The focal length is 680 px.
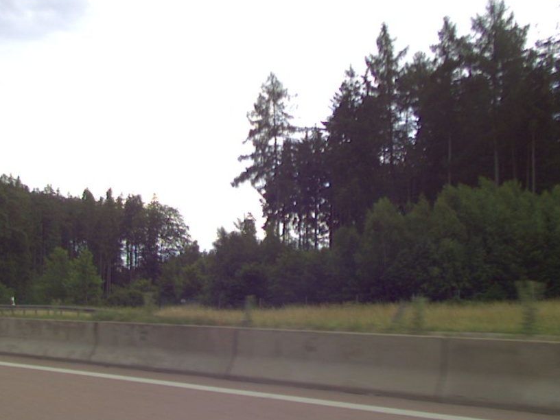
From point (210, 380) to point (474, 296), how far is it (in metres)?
47.4

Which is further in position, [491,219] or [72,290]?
[72,290]

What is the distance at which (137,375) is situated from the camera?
11.5 meters

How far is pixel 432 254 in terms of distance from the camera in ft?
187

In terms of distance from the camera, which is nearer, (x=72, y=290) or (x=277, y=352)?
(x=277, y=352)

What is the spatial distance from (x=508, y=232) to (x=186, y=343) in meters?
48.3

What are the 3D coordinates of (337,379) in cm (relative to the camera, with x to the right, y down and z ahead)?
(81, 236, 972)

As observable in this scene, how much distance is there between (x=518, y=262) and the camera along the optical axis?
53.7m

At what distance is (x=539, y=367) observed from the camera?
8332 mm

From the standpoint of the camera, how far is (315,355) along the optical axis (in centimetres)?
1008

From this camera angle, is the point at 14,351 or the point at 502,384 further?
the point at 14,351

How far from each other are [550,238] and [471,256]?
5.86 metres

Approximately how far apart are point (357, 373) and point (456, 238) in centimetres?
4957

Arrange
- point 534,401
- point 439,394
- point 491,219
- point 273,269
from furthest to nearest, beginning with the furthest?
point 273,269 > point 491,219 > point 439,394 > point 534,401

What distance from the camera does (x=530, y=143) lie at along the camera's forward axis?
267 ft

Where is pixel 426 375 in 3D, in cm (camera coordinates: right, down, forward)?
(191, 213, 911)

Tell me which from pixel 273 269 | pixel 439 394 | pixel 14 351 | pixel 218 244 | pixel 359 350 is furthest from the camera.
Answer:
pixel 218 244

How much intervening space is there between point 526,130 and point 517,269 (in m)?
27.8

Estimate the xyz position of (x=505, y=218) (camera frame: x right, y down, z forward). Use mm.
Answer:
(17532, 823, 56285)

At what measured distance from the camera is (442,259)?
184 ft

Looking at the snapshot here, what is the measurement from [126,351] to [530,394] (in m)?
7.15

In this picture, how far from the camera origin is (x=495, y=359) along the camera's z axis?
8.66 meters

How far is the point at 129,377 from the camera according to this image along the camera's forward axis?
11.1 meters
